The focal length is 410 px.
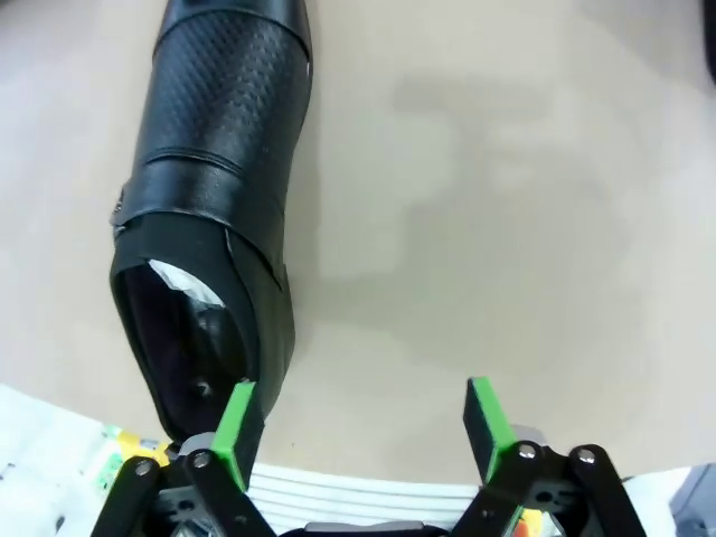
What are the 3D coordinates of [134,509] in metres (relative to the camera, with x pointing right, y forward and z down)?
(-0.053, 0.074, 0.055)

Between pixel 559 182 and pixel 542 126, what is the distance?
0.104 ft

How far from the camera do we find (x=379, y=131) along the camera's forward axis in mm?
199

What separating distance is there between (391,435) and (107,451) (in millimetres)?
479

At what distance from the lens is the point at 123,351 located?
277mm

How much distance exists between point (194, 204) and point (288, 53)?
0.080m

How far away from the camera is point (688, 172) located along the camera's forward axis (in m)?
0.178

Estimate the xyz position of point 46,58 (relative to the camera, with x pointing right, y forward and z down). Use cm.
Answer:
(-22.6, 19.8, -15.8)

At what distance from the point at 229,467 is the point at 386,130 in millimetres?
169

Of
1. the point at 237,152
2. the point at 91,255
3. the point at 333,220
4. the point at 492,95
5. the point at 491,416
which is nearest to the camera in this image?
the point at 491,416

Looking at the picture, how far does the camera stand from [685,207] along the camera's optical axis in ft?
0.611

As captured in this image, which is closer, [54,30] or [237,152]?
[237,152]

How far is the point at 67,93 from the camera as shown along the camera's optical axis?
0.679ft

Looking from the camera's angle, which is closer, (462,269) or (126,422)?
(462,269)

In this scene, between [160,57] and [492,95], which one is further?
[492,95]

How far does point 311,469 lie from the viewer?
0.293 meters

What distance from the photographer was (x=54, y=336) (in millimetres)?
286

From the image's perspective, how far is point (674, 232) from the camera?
0.193m

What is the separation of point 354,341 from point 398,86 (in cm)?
14.9

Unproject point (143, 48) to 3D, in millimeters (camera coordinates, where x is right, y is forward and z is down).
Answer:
(-129, 193, -138)

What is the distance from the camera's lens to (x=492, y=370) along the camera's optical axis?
0.791ft

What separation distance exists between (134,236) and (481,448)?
14.0 cm

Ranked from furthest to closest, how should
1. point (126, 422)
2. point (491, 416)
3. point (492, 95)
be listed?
point (126, 422) > point (492, 95) > point (491, 416)
